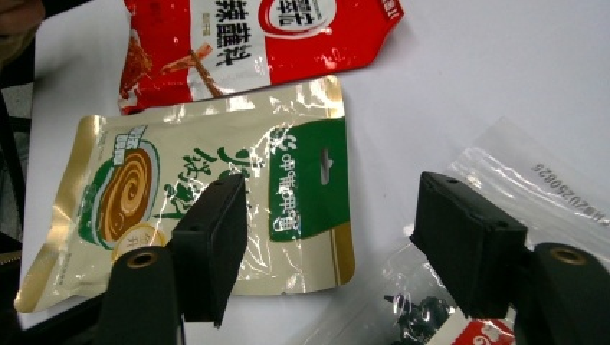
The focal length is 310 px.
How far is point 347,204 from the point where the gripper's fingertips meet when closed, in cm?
4.0

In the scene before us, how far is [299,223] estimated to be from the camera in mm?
164

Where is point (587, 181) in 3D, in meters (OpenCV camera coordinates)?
(0.141, 0.005, 0.155)

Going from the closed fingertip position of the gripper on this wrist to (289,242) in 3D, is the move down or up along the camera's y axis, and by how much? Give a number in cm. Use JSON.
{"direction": "down", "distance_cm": 2.9}

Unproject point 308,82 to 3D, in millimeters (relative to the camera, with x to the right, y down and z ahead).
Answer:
(3, -61, 213)

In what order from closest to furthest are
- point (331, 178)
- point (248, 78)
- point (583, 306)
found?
point (583, 306) → point (331, 178) → point (248, 78)

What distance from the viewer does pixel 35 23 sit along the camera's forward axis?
21.6 cm

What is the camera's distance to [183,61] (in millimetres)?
233

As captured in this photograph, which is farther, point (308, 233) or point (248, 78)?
point (248, 78)

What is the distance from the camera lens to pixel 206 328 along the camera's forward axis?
15.2 cm

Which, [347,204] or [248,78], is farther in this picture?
[248,78]

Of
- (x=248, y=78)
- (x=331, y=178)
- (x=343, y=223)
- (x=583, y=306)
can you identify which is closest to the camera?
(x=583, y=306)

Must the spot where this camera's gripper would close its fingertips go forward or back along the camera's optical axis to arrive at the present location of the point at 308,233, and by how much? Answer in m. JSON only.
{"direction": "forward", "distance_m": 0.045}

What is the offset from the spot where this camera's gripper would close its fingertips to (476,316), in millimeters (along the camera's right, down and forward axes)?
(31, 27, -40)

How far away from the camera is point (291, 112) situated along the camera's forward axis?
20.4 cm

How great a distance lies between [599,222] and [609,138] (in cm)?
5.1

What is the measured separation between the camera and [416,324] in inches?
4.79

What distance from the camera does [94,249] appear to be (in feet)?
0.57

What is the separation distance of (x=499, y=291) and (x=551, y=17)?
22.8 cm

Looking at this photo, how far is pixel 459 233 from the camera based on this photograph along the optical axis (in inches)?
3.00

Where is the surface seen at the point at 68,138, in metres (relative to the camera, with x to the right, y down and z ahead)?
(-0.176, -0.025, 0.231)

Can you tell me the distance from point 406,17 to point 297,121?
0.12 m

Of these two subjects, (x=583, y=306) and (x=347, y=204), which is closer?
(x=583, y=306)

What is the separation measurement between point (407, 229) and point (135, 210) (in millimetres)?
150

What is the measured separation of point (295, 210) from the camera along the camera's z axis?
6.64 inches

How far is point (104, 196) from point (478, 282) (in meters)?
0.20

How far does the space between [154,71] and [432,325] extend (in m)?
0.23
